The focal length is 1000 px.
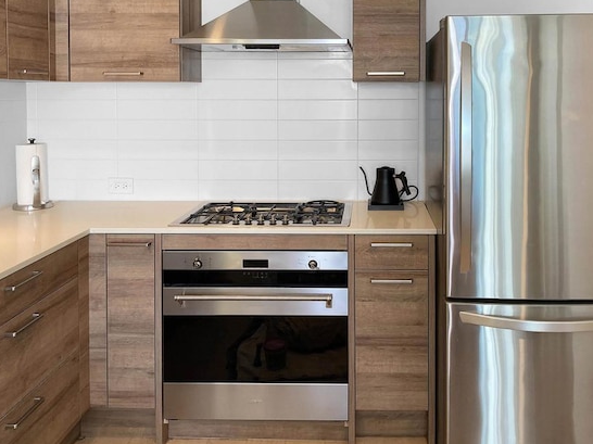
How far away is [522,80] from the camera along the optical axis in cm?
345

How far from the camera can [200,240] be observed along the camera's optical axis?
388cm

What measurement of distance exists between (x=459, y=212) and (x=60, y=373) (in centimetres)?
154

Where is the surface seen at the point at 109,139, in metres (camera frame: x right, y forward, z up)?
(-0.87, 4.64, 0.38)

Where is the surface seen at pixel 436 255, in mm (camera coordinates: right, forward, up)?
(537, 3872, -130)

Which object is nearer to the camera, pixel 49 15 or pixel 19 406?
pixel 19 406

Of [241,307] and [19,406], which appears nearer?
[19,406]

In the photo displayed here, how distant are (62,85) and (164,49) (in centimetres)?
68

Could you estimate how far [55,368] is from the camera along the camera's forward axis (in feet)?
11.7

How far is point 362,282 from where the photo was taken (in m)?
3.90

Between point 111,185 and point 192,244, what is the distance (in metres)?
0.94

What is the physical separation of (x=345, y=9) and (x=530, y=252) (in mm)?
1562

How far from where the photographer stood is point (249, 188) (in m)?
4.63

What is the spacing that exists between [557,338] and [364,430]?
0.97m

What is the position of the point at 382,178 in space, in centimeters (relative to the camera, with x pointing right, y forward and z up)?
(37, 434, 19)

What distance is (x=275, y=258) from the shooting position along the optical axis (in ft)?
12.7

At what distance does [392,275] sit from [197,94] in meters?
1.34

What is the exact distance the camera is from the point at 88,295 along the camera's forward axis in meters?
3.93

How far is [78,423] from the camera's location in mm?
4100

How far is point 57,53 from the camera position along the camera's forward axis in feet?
13.9
